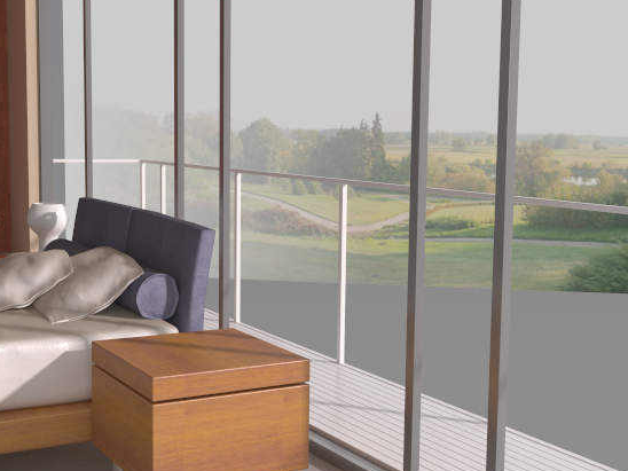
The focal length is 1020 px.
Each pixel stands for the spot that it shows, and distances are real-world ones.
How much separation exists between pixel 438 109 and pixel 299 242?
4629 mm

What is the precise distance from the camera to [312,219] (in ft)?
80.9

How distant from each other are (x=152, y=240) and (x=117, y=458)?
1.25m

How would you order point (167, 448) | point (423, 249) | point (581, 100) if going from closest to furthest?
1. point (167, 448)
2. point (423, 249)
3. point (581, 100)

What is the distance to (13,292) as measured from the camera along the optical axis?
436cm

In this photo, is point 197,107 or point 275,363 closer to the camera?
point 275,363

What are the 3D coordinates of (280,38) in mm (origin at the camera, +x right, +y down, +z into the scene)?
(-793, -4695, 24384)

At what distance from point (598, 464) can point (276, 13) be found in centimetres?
2147

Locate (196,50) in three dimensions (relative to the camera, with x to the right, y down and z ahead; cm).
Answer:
(-281, -444, 2478)

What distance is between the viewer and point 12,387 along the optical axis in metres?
3.72

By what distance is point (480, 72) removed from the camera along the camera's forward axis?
77.4 feet

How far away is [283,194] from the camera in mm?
24735

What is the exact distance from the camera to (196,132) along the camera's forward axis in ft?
82.0

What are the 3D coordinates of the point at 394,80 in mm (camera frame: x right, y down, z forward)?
(1915, -3653, 23976)

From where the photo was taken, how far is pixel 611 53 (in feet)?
75.5

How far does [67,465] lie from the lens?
4.09 meters

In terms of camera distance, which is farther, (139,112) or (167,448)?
(139,112)

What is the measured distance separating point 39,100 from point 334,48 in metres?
17.0

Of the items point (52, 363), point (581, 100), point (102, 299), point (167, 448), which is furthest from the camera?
point (581, 100)

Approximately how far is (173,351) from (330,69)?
69.3 ft

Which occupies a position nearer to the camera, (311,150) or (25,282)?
(25,282)

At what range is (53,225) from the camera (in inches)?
224

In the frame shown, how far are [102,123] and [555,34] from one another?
36.5 feet
